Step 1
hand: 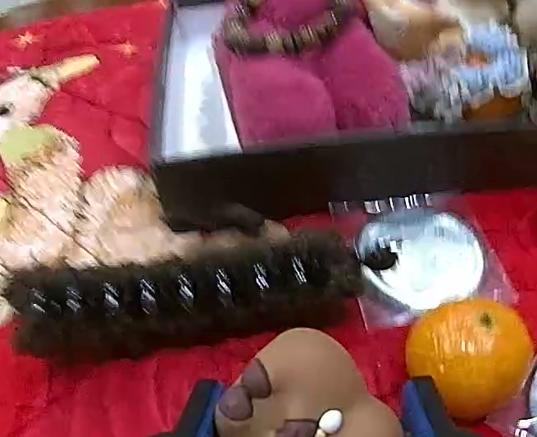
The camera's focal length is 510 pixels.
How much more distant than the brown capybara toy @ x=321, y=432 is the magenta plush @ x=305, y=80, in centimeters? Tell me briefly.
Around 11.2 centimeters deeper.
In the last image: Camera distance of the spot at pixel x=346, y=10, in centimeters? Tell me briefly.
It's 22.2 centimeters away.
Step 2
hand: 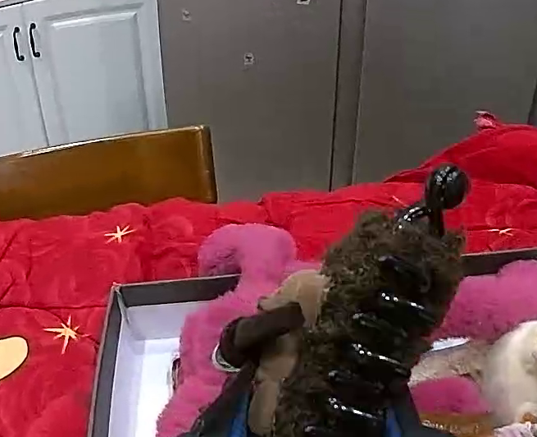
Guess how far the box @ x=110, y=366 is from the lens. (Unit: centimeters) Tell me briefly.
Maybe 20.9 centimeters.
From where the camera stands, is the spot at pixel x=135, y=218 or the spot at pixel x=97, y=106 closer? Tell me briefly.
The spot at pixel x=135, y=218 is closer to the camera.
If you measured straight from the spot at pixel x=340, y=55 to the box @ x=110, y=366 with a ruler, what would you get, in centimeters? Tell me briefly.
Just about 97.4 centimeters.
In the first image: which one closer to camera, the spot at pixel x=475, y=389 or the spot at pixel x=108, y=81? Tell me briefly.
That would be the spot at pixel x=475, y=389.
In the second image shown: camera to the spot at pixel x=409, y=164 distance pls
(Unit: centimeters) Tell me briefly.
Approximately 120.7 centimeters.
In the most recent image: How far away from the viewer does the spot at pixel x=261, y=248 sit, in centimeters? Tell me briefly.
It's roughly 21.8 centimeters from the lens.
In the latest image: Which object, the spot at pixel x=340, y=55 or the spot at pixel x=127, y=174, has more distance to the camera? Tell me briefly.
The farther one is the spot at pixel x=340, y=55.
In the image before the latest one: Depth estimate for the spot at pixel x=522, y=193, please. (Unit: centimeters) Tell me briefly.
Roughly 21.4 centimeters from the viewpoint.
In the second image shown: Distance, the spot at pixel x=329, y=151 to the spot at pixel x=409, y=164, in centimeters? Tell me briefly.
Somewhere around 20.1 centimeters.
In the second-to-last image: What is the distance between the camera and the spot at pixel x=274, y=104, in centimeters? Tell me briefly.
Roughly 19.6 centimeters.
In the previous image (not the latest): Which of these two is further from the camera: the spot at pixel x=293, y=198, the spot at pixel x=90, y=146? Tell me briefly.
It would be the spot at pixel x=90, y=146.
